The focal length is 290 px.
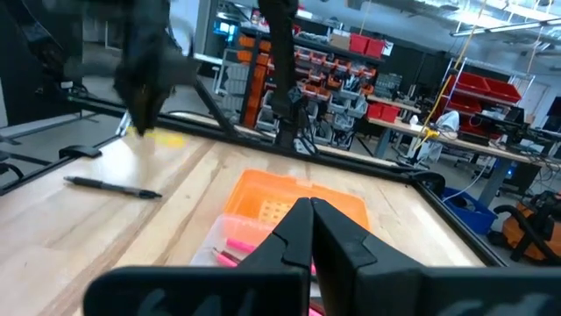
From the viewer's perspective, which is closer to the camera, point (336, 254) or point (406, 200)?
point (336, 254)

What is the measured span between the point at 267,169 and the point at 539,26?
540.5 centimetres

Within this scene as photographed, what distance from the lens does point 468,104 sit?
11.880ft

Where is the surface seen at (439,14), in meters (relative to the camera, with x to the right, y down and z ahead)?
(2.393, -2.196, 4.251)

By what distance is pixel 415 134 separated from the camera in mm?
2324

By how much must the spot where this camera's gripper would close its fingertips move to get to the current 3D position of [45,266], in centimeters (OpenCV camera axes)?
(-24.6, 8.8, 17.0)

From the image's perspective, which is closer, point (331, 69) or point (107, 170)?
point (107, 170)

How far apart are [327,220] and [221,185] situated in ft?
1.487

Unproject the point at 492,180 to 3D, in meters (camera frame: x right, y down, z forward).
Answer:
(2.037, 0.203, 2.714)

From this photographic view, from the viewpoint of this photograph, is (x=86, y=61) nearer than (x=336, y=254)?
No

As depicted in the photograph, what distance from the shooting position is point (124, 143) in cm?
58.4

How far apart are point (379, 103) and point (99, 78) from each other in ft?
7.599

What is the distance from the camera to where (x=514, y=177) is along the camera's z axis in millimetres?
3382

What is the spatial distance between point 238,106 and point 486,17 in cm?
403.4

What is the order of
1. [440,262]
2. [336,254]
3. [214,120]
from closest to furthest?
[336,254]
[440,262]
[214,120]

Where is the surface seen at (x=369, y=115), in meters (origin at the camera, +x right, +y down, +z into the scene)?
(0.733, -0.367, 2.365)

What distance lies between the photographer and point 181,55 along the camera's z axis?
37.5 cm

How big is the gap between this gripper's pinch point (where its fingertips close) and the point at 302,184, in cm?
38.8

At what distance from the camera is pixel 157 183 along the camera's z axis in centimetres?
47.4

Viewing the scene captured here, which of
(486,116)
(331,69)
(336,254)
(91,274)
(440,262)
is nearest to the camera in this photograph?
(336,254)

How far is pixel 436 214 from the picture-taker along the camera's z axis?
0.618 meters

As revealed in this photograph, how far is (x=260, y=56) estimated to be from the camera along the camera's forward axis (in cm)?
262.3

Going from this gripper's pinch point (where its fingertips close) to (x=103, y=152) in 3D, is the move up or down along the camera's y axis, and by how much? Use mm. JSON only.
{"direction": "up", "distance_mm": 32}

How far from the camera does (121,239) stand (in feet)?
1.105

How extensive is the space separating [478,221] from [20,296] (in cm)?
289.4

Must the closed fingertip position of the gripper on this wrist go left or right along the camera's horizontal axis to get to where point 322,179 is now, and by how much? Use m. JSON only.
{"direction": "right", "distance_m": 0.083}

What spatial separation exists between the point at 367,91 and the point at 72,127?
106.03 inches
